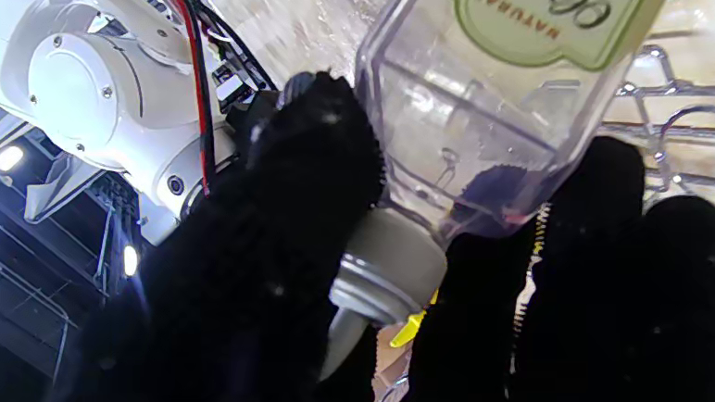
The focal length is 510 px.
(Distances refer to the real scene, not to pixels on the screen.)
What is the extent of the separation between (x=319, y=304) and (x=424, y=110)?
0.045 metres

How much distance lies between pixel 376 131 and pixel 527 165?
0.030 m

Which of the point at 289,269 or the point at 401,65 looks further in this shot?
the point at 401,65

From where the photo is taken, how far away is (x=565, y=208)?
0.356ft

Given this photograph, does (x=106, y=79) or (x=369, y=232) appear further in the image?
(x=106, y=79)

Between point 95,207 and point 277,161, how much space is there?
4493 mm

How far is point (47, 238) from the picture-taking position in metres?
3.844

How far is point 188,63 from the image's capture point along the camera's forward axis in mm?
363

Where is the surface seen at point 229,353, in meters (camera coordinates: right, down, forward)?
(-0.017, 0.020, 0.066)

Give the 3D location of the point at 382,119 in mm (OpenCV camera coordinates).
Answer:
(5, -16, 101)

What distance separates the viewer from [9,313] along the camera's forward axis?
3.479 meters

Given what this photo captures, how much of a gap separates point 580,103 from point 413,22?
0.035 m

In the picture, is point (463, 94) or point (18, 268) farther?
point (18, 268)

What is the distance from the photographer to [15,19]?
0.336 meters

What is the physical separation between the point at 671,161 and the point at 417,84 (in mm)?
199

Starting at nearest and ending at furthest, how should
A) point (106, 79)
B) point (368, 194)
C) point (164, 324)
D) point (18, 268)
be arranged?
1. point (164, 324)
2. point (368, 194)
3. point (106, 79)
4. point (18, 268)

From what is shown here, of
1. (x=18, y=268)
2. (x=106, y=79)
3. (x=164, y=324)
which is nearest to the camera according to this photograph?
(x=164, y=324)

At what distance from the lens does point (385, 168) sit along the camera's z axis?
9.8 centimetres

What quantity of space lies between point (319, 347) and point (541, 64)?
6.7 centimetres

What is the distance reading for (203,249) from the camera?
0.070m

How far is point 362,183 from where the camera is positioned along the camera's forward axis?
8.8 cm

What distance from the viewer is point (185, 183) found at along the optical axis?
0.343 metres

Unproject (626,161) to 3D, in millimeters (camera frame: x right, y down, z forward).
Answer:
(58, -9, 106)
